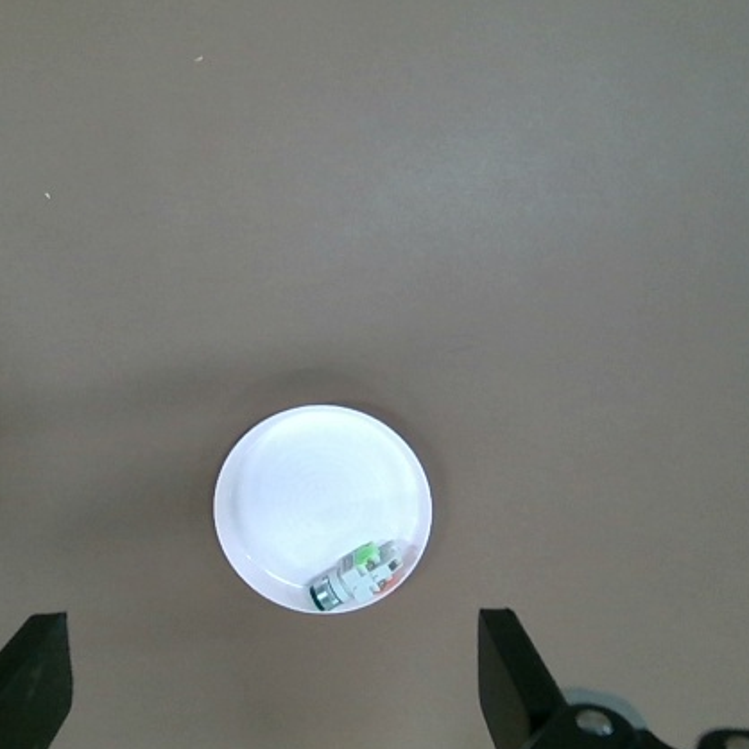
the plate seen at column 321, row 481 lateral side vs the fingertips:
right
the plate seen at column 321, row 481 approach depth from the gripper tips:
42.7 cm
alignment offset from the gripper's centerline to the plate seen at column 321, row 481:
right 1.7 cm; down 8.4 cm
